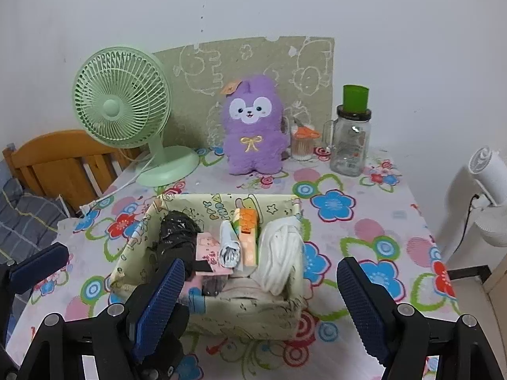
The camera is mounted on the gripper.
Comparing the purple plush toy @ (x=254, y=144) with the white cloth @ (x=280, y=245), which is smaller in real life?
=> white cloth
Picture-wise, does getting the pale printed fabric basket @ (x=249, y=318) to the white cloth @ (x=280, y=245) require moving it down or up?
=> up
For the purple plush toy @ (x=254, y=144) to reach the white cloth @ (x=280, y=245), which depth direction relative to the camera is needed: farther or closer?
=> closer
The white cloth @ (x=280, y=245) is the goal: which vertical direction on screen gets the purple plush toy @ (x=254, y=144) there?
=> down
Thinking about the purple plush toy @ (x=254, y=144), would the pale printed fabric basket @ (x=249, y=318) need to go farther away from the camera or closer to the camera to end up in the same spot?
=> farther
